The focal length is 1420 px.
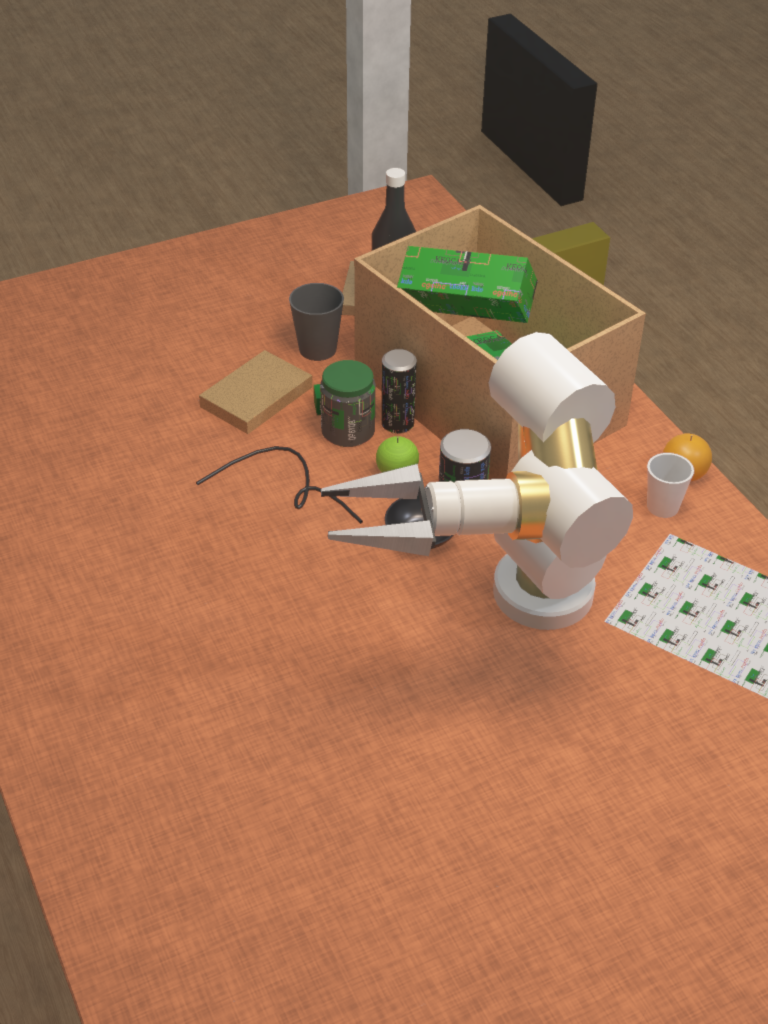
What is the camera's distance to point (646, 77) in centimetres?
515.6

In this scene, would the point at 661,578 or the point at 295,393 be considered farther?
the point at 295,393

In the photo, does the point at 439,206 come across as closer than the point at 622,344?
No

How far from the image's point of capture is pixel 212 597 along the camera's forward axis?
200.5 cm

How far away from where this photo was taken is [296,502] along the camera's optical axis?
213.8 cm

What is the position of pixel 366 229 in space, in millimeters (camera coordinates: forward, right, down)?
(2692, -33, -534)

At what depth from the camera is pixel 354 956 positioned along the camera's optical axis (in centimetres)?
160.9

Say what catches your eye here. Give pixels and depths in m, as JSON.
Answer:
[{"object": "cup", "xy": [317, 319], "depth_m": 2.324}, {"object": "jar", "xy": [347, 403], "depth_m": 2.171}]

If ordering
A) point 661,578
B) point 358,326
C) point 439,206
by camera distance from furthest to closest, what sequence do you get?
point 439,206
point 358,326
point 661,578

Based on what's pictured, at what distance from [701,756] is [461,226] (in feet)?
3.213

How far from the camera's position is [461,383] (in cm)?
213.6

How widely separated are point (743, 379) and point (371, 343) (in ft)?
6.177

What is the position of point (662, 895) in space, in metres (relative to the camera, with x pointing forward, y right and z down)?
(1.669, 0.327, 0.450)

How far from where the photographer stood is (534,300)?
91.61 inches

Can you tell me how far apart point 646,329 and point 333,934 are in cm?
274.4

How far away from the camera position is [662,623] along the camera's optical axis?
1.977 meters

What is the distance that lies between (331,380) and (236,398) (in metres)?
0.190

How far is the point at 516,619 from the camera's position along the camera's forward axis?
196.8 cm
